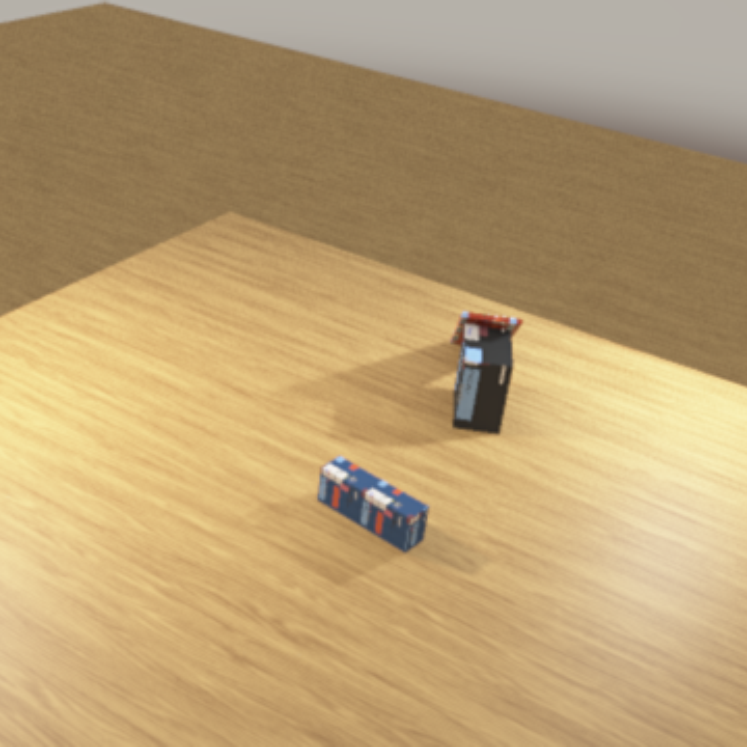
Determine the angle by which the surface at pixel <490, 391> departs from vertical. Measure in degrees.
0 deg

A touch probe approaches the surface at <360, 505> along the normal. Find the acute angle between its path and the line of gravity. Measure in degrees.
89 deg

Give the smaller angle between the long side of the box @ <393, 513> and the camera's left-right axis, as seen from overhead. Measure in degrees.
39 deg

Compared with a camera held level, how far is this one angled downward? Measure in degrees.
30 deg

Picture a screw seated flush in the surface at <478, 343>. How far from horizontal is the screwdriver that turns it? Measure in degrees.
90 deg

